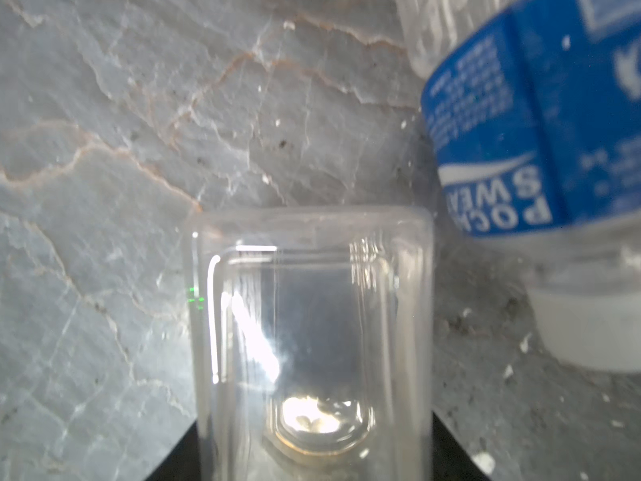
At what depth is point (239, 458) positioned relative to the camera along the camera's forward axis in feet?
0.209

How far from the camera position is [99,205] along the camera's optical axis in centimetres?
11.2

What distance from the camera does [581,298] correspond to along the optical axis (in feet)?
0.225

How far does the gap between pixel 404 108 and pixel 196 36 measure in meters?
0.089

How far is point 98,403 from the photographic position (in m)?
0.114

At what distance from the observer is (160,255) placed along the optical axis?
11.3cm

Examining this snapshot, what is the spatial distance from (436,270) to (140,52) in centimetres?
14.8

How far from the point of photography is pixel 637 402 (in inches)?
4.54

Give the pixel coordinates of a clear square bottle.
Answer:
(311, 311)

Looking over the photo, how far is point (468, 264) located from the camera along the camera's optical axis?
11.3 cm

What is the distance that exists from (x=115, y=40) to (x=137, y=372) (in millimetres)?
129

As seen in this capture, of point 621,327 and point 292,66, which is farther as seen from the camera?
point 292,66

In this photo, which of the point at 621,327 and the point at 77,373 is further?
the point at 77,373

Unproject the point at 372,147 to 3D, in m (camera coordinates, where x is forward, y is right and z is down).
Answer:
(0.111, 0.021, -0.036)

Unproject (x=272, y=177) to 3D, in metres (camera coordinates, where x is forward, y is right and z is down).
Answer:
(0.112, -0.020, -0.024)

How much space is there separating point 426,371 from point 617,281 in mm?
70

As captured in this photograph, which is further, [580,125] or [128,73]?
[128,73]

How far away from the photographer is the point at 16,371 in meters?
0.114
